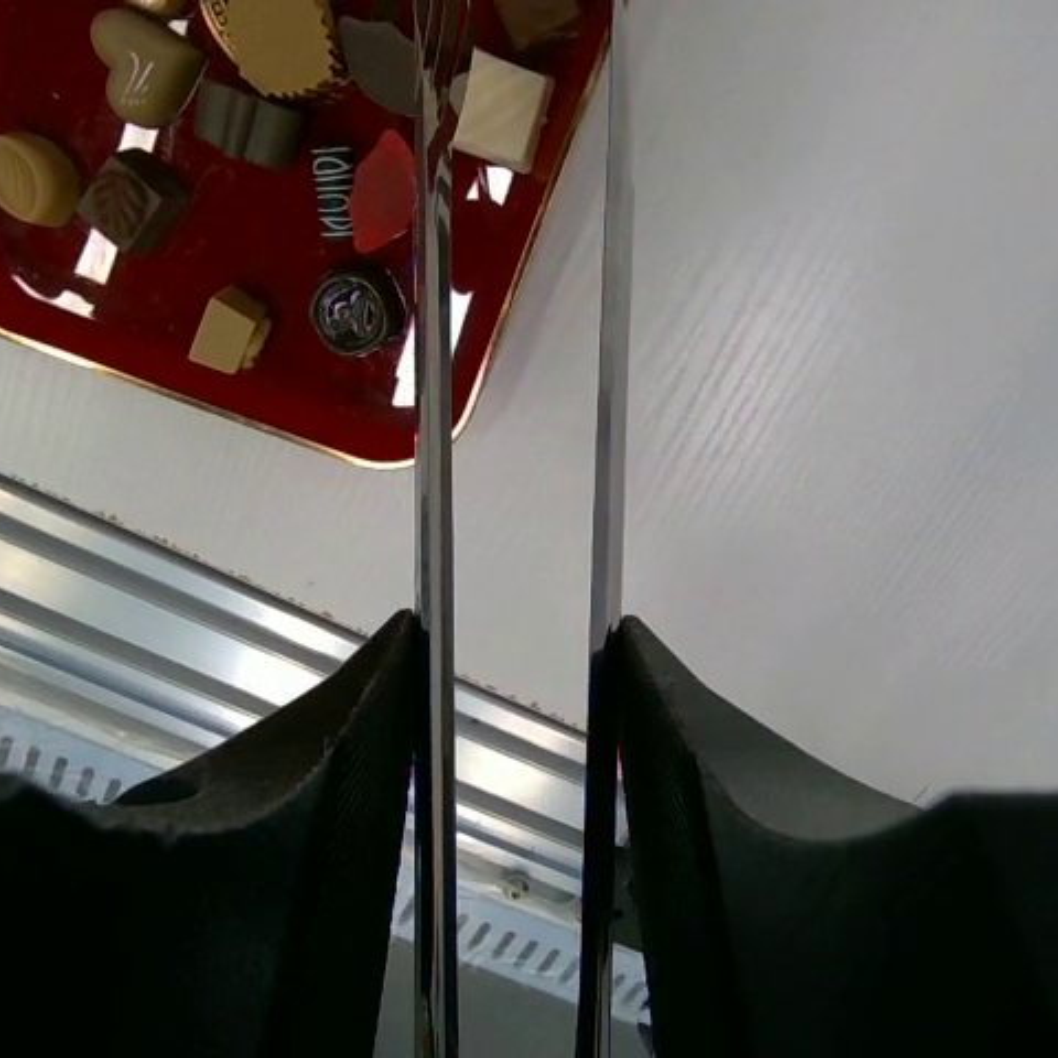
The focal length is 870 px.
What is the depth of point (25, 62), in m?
0.239
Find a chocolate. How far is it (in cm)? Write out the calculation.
Location: (135, 199)
Edge pixels: (106, 235), (162, 165)
Size in pixels = √((162 − 106)² + (235 − 165)²) = 90 px
Real size ≈ 2.6 cm
Distance = focal length × real size / size in pixels = 870 × 2.6 / 90 = 25.1 cm
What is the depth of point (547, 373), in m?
0.277
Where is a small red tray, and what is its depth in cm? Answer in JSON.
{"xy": [16, 67], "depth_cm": 24.0}
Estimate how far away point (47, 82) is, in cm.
24.1
